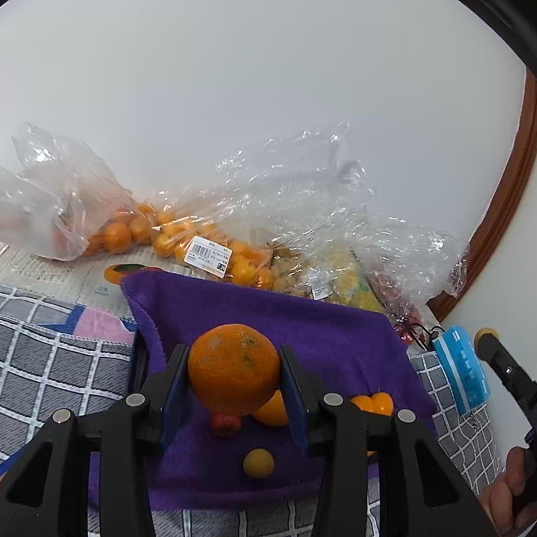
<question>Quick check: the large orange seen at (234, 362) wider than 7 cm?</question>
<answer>no</answer>
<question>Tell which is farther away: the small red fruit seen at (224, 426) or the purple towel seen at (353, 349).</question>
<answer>the purple towel</answer>
